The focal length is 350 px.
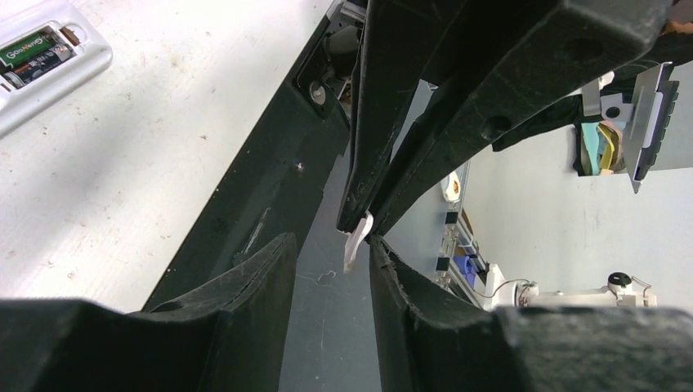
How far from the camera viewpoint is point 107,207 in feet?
0.889

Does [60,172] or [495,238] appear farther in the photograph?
[495,238]

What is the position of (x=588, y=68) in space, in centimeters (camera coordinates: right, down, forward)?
(5.5, -3.0, 7.9)

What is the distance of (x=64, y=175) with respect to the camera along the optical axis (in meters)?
0.251

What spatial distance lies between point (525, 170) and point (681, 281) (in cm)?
107.6

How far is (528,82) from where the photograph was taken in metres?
0.089

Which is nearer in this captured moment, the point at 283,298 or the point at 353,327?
the point at 283,298

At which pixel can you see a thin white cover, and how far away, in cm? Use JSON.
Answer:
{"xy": [357, 237], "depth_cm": 14.5}

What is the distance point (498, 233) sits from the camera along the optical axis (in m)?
2.375

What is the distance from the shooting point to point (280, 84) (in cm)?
42.7

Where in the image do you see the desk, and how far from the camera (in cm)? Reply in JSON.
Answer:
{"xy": [163, 106], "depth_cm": 31.2}

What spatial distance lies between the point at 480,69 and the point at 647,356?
0.272ft

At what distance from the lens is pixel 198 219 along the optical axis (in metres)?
0.331

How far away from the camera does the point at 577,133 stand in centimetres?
250.6

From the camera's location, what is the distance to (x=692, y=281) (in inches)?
69.09

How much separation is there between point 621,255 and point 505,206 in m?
0.713

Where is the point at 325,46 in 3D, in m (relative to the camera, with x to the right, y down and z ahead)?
(-0.026, -0.210, 0.483)

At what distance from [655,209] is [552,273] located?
67.4cm

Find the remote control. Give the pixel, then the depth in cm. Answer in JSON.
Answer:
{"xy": [69, 72], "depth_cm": 24.2}

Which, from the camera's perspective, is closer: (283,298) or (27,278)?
(283,298)
